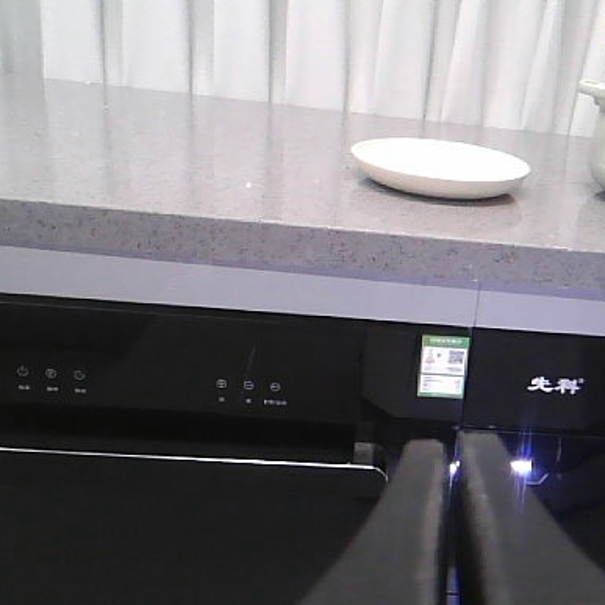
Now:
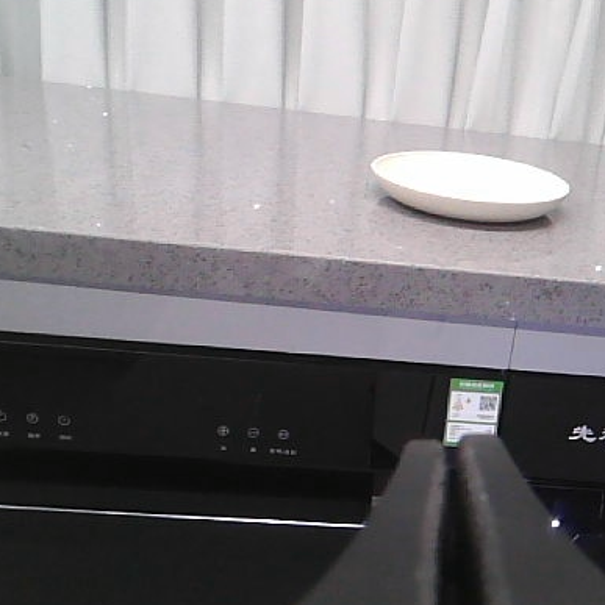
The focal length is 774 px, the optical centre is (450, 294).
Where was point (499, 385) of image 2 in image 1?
[466, 340]
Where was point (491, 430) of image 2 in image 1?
[460, 382]
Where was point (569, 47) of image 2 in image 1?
[536, 45]
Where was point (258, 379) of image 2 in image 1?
[252, 336]
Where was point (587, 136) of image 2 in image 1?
[554, 128]
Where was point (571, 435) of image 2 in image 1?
[530, 385]
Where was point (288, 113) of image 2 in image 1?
[275, 106]
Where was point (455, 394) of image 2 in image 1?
[427, 349]
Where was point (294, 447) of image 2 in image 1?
[285, 398]
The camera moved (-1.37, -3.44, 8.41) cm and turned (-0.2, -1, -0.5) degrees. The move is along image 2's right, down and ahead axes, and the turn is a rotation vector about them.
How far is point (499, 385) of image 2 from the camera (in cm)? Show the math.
Match in image 1: (466, 340)
Lens distortion: small
Corrected for the turn = (466, 340) rotated by (0.2, 1, 0.5) degrees = (479, 338)
Disparity in y = 338 - 385 = -47 px
Pixels from centre = 338 - 294 = 44 px
Depth = (focal length * move down - pixels from centre * move ahead) / disparity = (774 * (-3.44) - 44 * 8.41) / (-47) = (-2662.56 - 370.04) / (-47) = -3032.6 / (-47) = 64.5 cm
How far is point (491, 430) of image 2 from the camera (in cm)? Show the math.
Match in image 1: (460, 382)
Lens distortion: small
Corrected for the turn = (460, 382) rotated by (0.2, 1, 0.5) degrees = (473, 379)
Disparity in y = 379 - 430 = -51 px
Pixels from centre = 379 - 294 = 85 px
Depth = (focal length * move down - pixels from centre * move ahead) / disparity = (774 * (-3.44) - 85 * 8.41) / (-51) = (-2662.56 - 714.85) / (-51) = -3377.41 / (-51) = 66.2 cm
